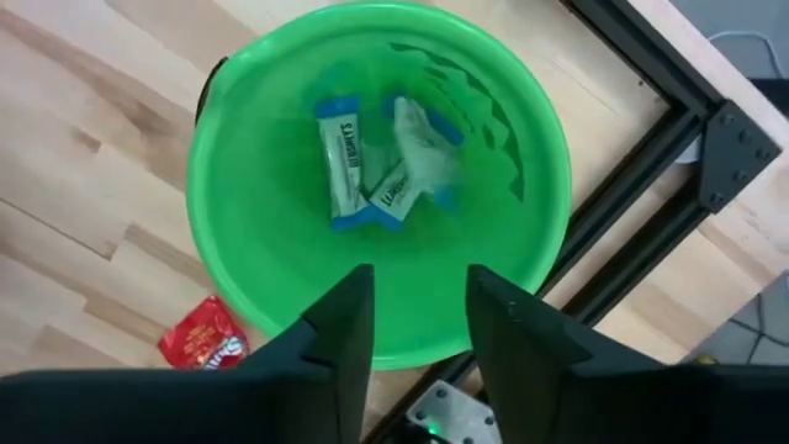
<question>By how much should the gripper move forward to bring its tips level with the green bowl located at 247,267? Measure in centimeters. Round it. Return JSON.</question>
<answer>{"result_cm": 8}</answer>
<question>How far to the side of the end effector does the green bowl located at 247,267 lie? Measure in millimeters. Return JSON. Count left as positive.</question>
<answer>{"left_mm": 82}</answer>
